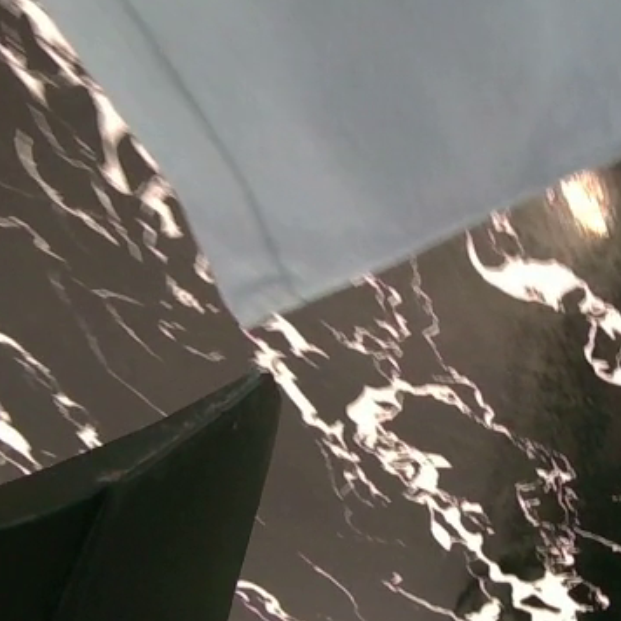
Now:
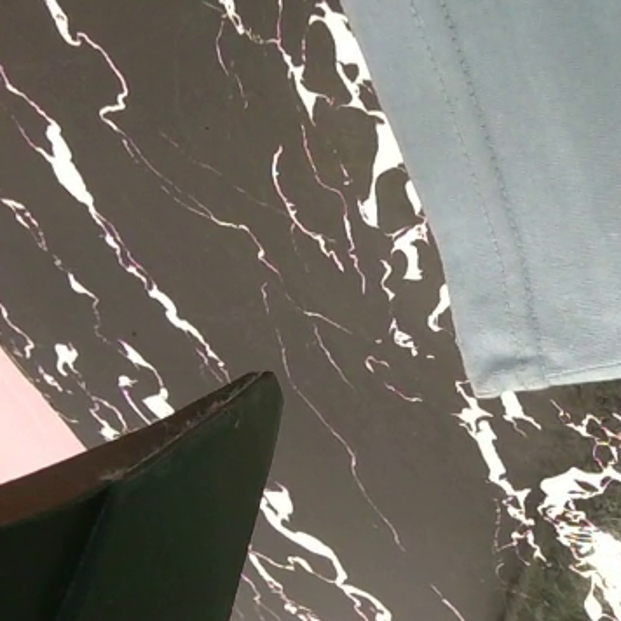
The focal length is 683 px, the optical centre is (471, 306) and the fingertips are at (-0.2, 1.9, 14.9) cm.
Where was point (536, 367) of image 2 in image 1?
[284, 284]
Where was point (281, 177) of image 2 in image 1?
[39, 165]
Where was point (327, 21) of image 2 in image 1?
[14, 0]
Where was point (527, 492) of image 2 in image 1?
[341, 426]
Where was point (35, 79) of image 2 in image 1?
out of view
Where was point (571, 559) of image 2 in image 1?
[403, 487]
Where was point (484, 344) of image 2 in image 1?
[234, 274]
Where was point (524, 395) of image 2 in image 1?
[293, 320]
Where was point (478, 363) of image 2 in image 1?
[233, 292]
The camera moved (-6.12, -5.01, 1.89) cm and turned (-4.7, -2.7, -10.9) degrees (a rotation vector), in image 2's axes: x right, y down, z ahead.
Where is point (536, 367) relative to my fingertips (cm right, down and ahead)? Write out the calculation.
Same point in image 1: (284, 284)
Lens distortion: small
With the camera's turn undone = (284, 284) rotated by (4.7, 2.7, 10.9) degrees = (329, 197)
Parallax in x = 329 − 536 = -207 px
Pixels from centre = 329 − 471 = -142 px
Depth = (focal length × move right − pixels from centre × move ahead) ÷ parallax = (683 × (-6.12) − (-142) × 1.89) ÷ (-207) = (-4179.96 − (-268.38)) ÷ (-207) = -3911.58 ÷ (-207) = 18.9 cm
Right of the camera = (x − centre x) × depth ÷ focal length = (536 − 471) × 18.9 ÷ 683 = 1.8 cm
Down from the camera = (y − centre y) × depth ÷ focal length = (367 − 306) × 18.9 ÷ 683 = 1.7 cm
Offset = (right, down, depth) − fingertips = (1.8, 1.7, 18.9) − (-0.2, 1.9, 14.9) = (2.0, -0.2, 4.0) cm
Would closing now pinch that exact spot? no
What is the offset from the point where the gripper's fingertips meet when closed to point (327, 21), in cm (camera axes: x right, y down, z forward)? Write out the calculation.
Same point in image 1: (14, 0)
Lens distortion: small
With the camera's turn undone = (14, 0) rotated by (4.7, 2.7, 10.9) degrees = (111, -141)
Parallax in x = 111 − 327 = -216 px
Pixels from centre = 111 − 471 = -360 px
Depth = (focal length × move right − pixels from centre × move ahead) ÷ parallax = (683 × (-6.12) − (-360) × 1.89) ÷ (-216) = (-4179.96 − (-680.4)) ÷ (-216) = -3499.56 ÷ (-216) = 16.2 cm
Right of the camera = (x − centre x) × depth ÷ focal length = (327 − 471) × 16.2 ÷ 683 = -3.4 cm
Down from the camera = (y − centre y) × depth ÷ focal length = (21 − 306) × 16.2 ÷ 683 = -6.8 cm
Offset = (right, down, depth) − fingertips = (-3.4, -6.8, 16.2) − (-0.2, 1.9, 14.9) = (-3.2, -8.7, 1.3) cm
Would closing now pinch that exact spot? no
